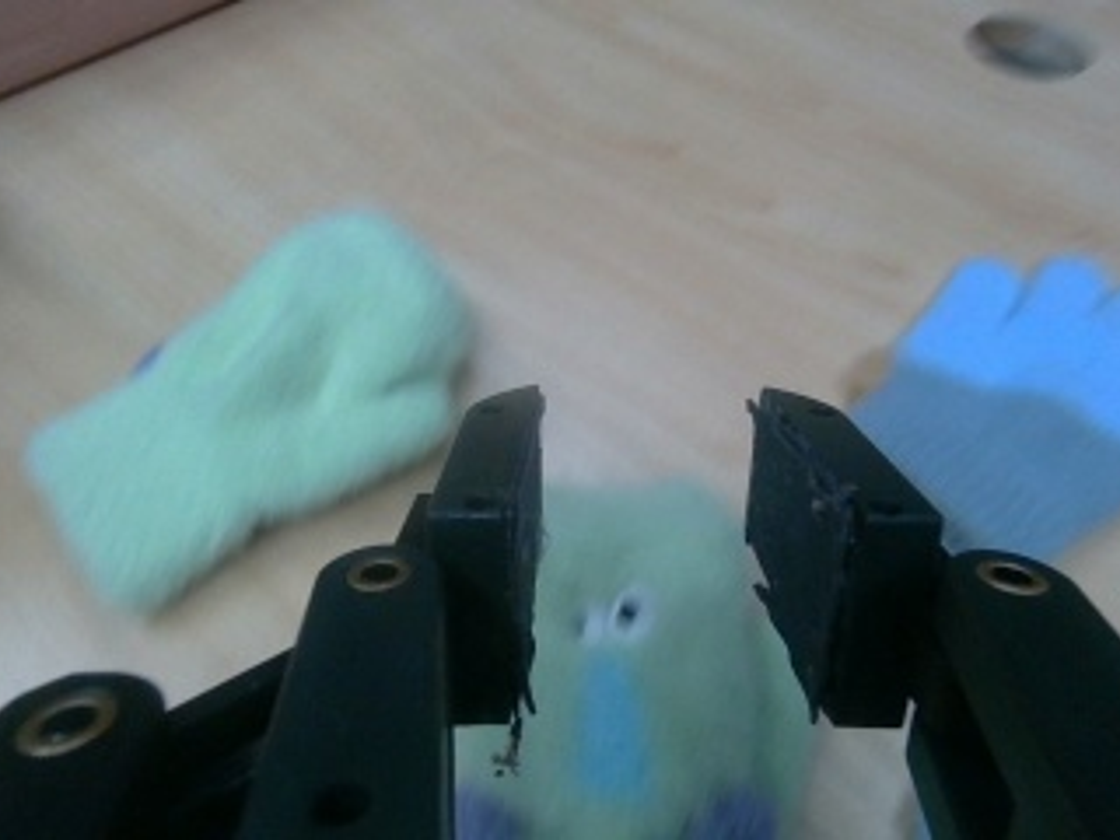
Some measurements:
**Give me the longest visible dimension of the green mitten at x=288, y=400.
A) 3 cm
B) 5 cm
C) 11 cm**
C)

